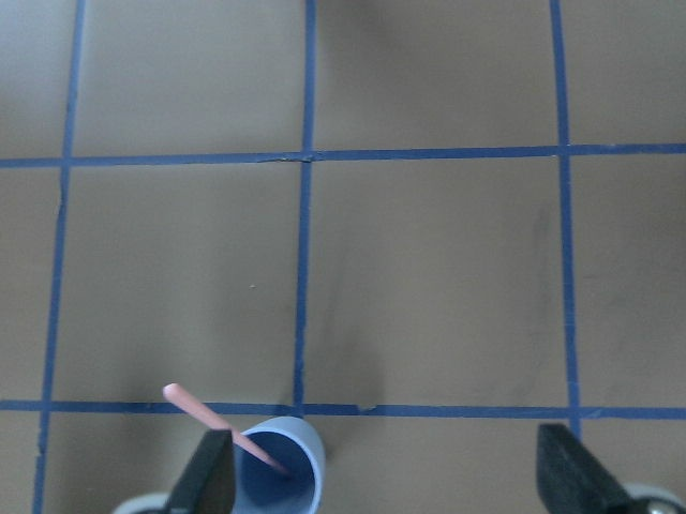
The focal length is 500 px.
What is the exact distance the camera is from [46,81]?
51.0cm

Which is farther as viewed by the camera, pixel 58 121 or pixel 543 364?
pixel 58 121

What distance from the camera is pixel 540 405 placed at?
0.437 meters

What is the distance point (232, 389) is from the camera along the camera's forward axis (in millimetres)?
458

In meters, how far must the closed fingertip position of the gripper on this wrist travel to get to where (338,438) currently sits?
0.305

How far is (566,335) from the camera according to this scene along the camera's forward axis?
1.453ft

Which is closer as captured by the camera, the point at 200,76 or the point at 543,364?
the point at 543,364

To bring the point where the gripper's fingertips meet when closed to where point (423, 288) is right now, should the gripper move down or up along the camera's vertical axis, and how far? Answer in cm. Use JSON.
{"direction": "up", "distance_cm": 2.9}

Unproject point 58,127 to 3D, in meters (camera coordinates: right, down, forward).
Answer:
(-0.290, -0.131, 0.502)

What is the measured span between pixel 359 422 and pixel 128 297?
248 mm

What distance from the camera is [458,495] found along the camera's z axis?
1.421ft

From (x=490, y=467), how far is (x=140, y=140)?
1.472 ft

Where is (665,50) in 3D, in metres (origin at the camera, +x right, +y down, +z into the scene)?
(0.302, -0.195, 0.468)

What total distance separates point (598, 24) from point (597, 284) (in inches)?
9.86

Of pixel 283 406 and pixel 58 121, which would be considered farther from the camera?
pixel 58 121

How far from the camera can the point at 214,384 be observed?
18.10 inches

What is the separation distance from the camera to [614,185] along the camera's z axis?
45.6 centimetres

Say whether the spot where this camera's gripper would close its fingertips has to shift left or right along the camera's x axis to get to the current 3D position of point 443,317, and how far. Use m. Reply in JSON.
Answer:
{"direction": "right", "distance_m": 0.077}

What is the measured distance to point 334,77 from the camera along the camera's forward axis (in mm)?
488

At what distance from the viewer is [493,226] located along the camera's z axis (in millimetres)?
459

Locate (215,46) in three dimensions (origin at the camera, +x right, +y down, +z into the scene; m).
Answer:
(-0.130, -0.212, 0.501)

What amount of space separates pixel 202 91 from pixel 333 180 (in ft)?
0.531

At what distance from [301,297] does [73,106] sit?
1.002ft

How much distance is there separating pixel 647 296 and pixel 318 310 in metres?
0.294

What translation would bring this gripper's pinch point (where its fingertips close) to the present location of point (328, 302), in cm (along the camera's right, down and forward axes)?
(-2.7, -1.6, 30.1)
